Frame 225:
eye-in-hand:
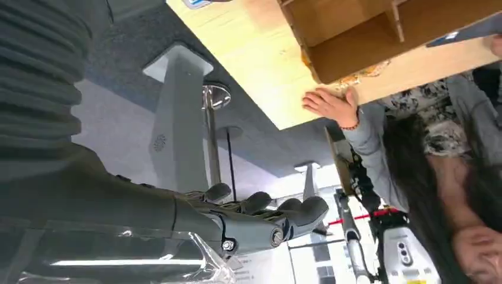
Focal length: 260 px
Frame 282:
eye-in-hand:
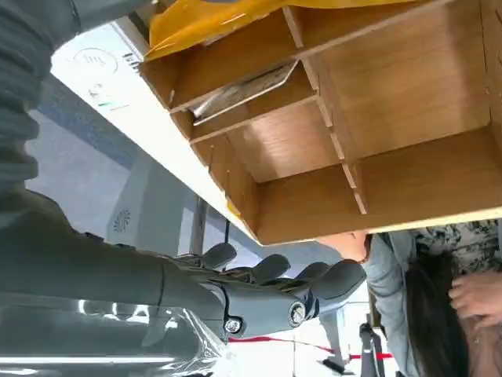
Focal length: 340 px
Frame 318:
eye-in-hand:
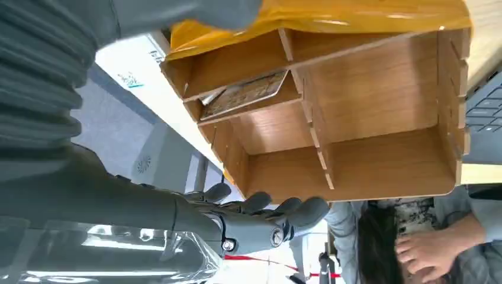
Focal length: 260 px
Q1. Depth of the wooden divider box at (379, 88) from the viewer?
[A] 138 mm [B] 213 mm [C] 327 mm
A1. B

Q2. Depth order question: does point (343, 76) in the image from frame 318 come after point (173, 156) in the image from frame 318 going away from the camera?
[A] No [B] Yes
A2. A

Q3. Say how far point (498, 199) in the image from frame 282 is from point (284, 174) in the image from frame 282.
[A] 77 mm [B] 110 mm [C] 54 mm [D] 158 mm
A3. D

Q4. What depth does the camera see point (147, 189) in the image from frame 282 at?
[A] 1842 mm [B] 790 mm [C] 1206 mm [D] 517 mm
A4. C

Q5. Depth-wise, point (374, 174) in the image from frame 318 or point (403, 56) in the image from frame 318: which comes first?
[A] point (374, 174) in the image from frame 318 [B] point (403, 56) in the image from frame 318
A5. B

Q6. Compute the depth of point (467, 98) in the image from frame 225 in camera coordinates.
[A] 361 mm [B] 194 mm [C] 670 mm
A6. C

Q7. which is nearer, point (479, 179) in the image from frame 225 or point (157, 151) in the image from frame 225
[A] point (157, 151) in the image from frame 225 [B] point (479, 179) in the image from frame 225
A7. B

